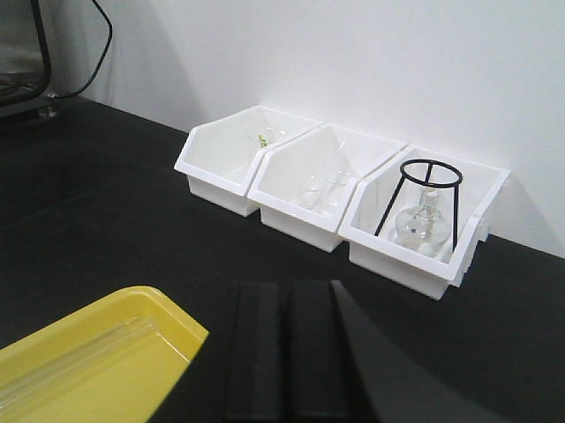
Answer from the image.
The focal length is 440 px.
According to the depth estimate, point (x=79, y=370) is 18 inches from the camera.
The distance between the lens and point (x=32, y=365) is 17 inches.
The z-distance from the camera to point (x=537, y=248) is 27 inches.
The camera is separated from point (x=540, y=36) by 23 inches.
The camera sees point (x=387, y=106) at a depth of 29 inches.
